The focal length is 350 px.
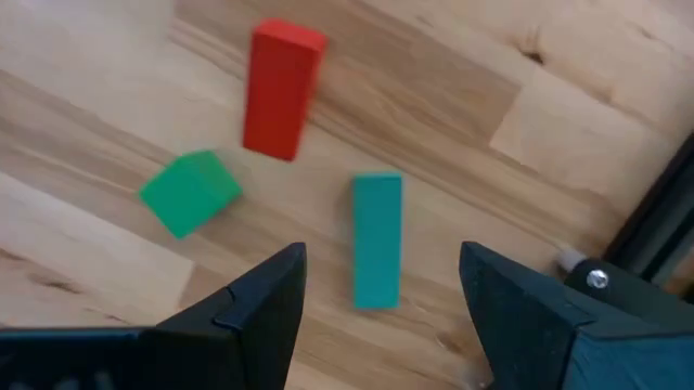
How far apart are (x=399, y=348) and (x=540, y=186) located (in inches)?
4.98

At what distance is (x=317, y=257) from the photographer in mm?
204

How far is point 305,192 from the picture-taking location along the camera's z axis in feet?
0.64

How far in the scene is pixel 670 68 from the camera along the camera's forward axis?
0.578ft

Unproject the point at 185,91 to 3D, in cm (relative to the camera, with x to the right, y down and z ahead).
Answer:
(-8.8, -5.5, 18.3)

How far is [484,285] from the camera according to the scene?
0.09 m

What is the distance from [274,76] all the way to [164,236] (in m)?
0.12

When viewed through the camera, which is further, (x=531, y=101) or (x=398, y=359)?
(x=398, y=359)

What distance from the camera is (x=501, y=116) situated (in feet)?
0.60

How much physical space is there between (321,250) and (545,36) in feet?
0.53

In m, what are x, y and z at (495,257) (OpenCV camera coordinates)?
(0.038, 0.016, 0.094)

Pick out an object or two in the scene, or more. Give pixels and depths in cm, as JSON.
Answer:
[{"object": "teal-green bar", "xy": [377, 255], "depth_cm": 18.8}, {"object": "red block", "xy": [280, 89], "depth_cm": 16.5}, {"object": "green cube", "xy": [191, 192], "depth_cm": 16.4}]

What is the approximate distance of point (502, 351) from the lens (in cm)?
8.2

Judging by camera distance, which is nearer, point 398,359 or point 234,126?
point 234,126

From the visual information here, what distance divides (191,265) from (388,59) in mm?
161

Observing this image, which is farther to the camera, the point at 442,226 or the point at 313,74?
the point at 442,226

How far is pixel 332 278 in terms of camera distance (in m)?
0.21

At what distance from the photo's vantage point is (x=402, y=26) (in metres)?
0.17
